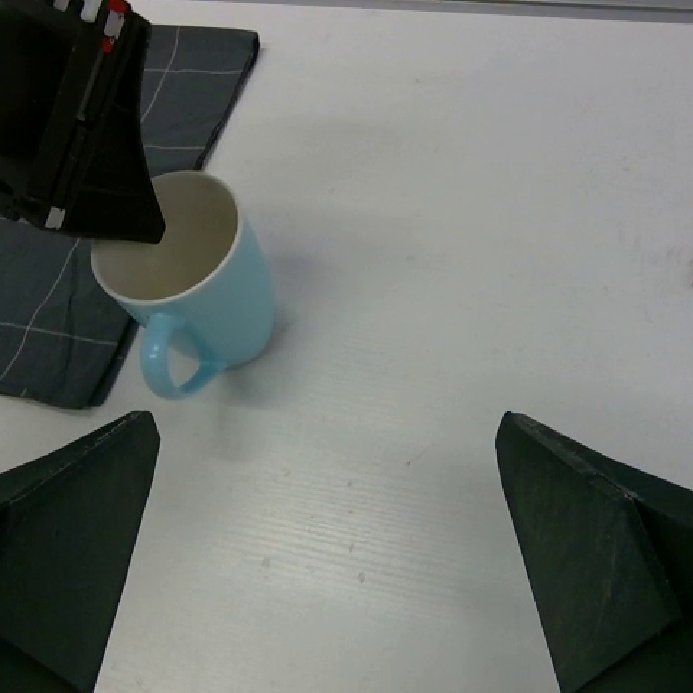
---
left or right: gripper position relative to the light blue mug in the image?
right
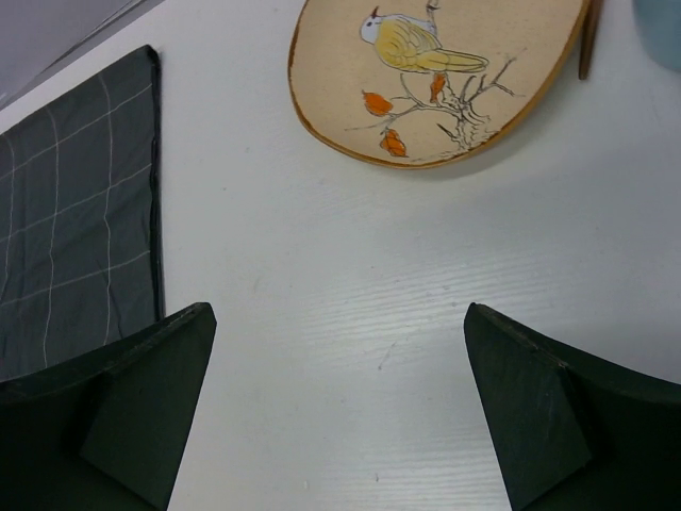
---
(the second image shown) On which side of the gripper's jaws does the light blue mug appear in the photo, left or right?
right
